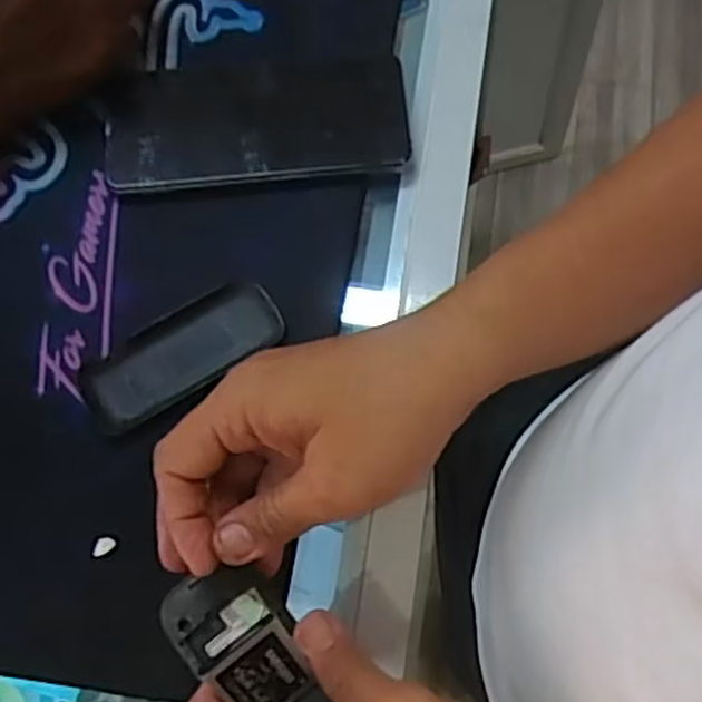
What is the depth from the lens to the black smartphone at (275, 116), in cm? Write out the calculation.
Edge pixels: (106, 135), (407, 110)
Physical size across the view ≈ 17.4 cm
Apparent size = sqrt((407 - 106)^2 + (135 - 110)^2) = 302 px
Focal length ≈ 820 px
Distance = focal length * physical size / apparent size = 820 * 17.4 / 302 = 47.2 cm
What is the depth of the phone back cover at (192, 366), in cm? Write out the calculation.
Edge pixels: (89, 407), (272, 298)
Physical size across the view ≈ 11.1 cm
Apparent size = sqrt((272 - 89)^2 + (407 - 298)^2) = 213 px
Distance = focal length * physical size / apparent size = 820 * 11.1 / 213 = 42.7 cm
